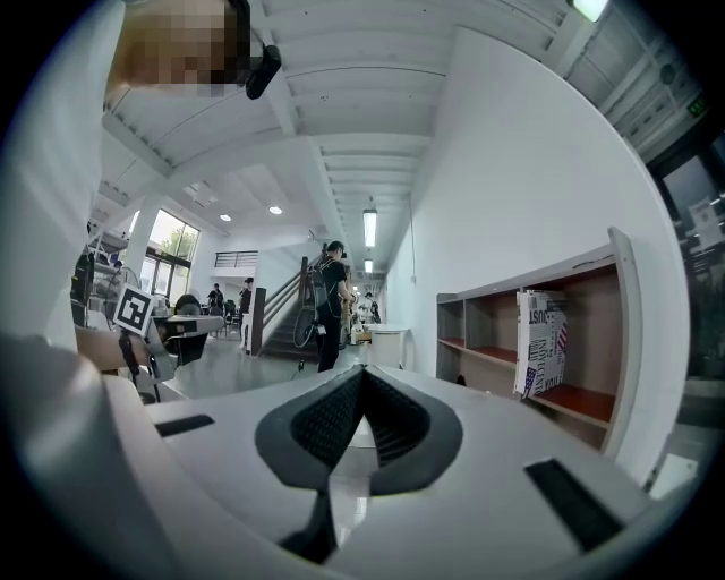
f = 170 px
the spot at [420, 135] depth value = 122 cm
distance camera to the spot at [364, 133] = 124 cm
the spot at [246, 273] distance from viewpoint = 440 cm
